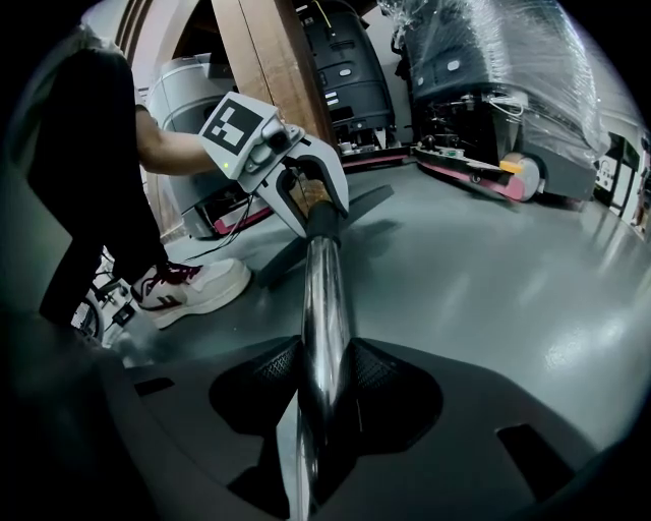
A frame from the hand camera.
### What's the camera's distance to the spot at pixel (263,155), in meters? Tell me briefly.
The spot at pixel (263,155) appears at a camera distance of 0.148 meters.

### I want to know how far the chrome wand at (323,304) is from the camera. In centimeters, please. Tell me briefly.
The distance from the camera to the chrome wand at (323,304) is 10.5 centimeters.

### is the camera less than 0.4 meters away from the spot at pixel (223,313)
Yes

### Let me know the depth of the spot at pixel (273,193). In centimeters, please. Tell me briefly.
In camera coordinates, the spot at pixel (273,193) has a depth of 17.3 centimeters.

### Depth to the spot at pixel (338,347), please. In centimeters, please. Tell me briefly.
The distance between the lens and the spot at pixel (338,347) is 8.7 centimeters.

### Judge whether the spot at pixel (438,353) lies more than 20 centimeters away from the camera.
No

